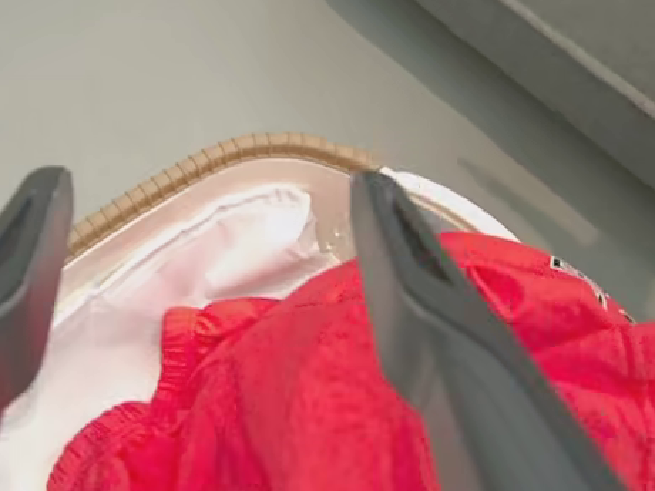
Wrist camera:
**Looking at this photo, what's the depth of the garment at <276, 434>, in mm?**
~267 mm

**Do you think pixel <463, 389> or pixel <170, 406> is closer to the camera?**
pixel <463, 389>

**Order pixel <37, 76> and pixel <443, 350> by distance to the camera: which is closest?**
pixel <443, 350>

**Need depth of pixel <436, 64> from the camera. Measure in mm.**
~539 mm

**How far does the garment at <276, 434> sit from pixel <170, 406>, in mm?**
~76 mm

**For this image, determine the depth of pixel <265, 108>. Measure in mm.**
~491 mm

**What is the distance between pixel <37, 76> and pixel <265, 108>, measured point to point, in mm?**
~167 mm

